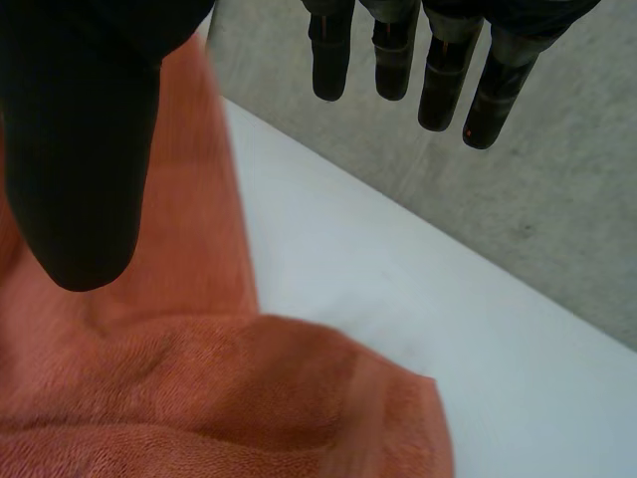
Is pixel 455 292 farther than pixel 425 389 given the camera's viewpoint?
Yes

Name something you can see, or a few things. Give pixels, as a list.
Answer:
- towel (198, 398)

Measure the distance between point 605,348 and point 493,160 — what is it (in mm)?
306

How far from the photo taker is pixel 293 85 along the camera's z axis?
31.52 inches

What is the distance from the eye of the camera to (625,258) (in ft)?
1.769

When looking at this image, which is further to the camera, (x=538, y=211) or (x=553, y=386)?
(x=538, y=211)

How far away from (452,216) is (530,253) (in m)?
0.133

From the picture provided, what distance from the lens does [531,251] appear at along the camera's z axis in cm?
60.6

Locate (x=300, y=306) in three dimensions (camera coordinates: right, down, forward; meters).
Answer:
(-0.013, 0.064, 0.355)

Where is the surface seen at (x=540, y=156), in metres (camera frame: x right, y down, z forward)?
(0.333, -0.116, 0.574)

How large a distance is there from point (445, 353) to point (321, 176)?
15.26 inches

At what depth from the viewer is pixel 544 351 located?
0.454 meters

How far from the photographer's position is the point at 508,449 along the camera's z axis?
1.006 feet

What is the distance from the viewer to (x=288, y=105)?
32.26 inches

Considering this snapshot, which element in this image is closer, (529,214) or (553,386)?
(553,386)

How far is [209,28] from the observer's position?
89.9 centimetres

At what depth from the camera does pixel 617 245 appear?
21.32 inches

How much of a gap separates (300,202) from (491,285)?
29.7 cm
